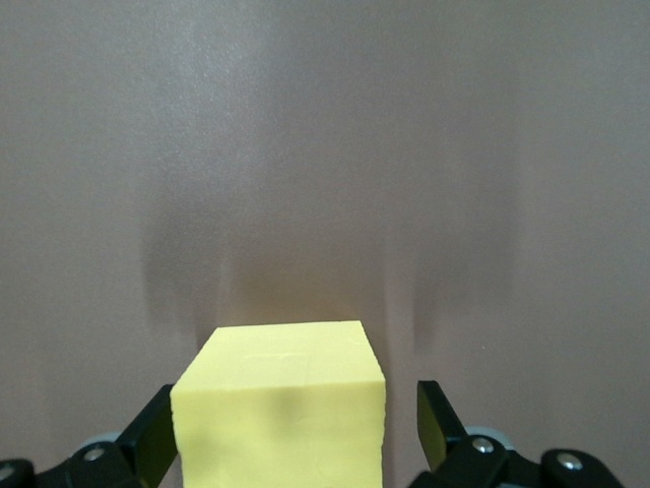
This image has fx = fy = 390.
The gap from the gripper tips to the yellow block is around 2.1 inches.
